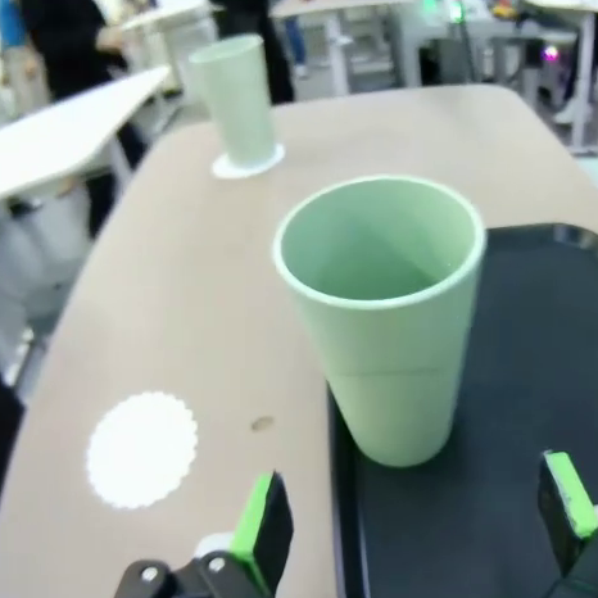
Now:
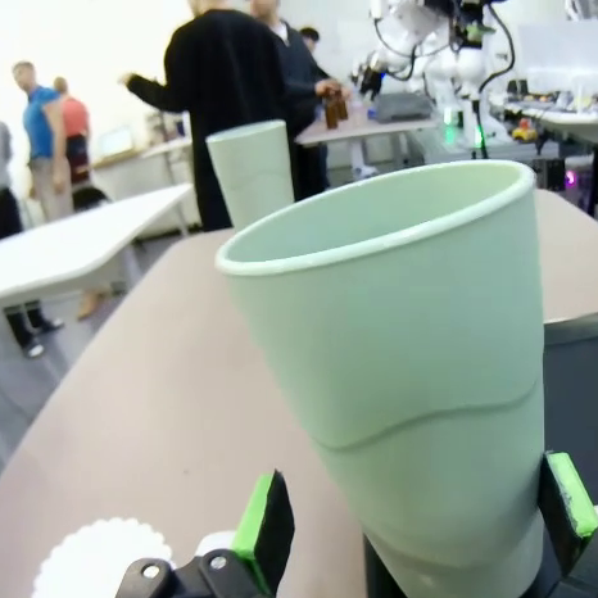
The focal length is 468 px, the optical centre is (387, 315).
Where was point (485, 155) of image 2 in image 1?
[464, 32]
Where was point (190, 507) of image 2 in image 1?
[203, 382]
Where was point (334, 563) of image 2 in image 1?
[308, 418]
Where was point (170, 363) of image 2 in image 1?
[171, 262]
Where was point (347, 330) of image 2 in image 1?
[310, 307]
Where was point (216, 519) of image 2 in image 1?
[223, 389]
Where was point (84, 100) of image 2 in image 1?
out of view
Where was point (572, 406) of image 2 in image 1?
[490, 305]
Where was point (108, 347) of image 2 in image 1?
[114, 249]
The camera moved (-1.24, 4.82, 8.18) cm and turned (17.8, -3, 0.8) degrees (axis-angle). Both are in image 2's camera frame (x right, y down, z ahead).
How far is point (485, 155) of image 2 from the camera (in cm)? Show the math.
In image 1: (464, 32)
Lens distortion: too large to triangulate
Estimated depth ≈ 180.6 cm
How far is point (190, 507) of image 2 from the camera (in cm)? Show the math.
In image 1: (203, 382)
Lens distortion: too large to triangulate
Estimated depth ≈ 23.8 cm
